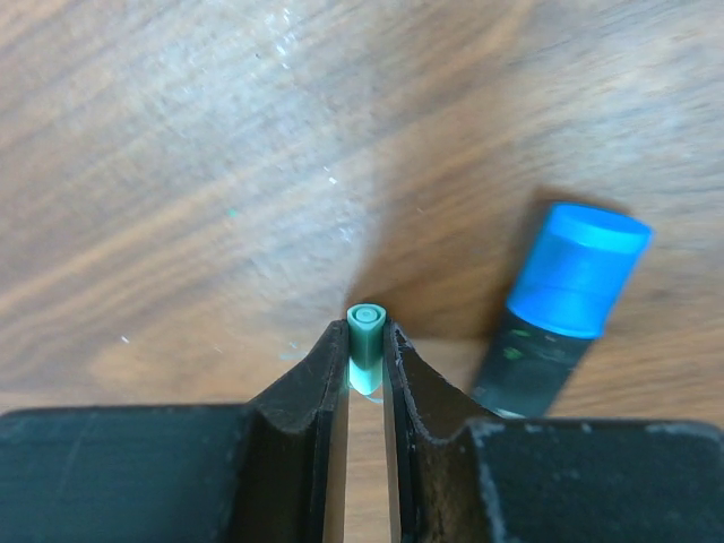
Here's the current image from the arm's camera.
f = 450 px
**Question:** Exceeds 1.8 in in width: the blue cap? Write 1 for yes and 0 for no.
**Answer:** 0

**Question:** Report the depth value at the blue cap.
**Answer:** Around 4.3 in.

